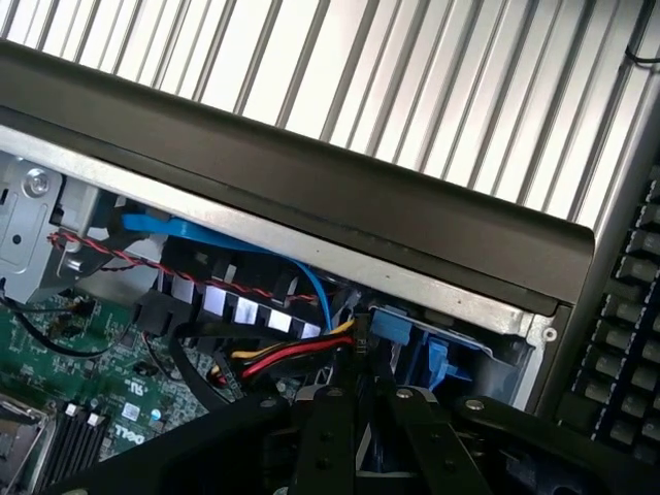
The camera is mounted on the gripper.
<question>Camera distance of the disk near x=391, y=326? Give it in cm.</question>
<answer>Around 16.5 cm</answer>
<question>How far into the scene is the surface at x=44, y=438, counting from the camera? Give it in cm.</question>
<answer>Around 33.3 cm</answer>
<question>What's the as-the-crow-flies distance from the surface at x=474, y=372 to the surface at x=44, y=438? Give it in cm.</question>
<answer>Around 34.9 cm</answer>
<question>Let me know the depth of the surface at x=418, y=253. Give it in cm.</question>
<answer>Around 15.2 cm</answer>
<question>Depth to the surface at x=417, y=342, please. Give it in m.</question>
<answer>Around 0.201 m</answer>
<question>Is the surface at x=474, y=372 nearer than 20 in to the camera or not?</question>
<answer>Yes</answer>
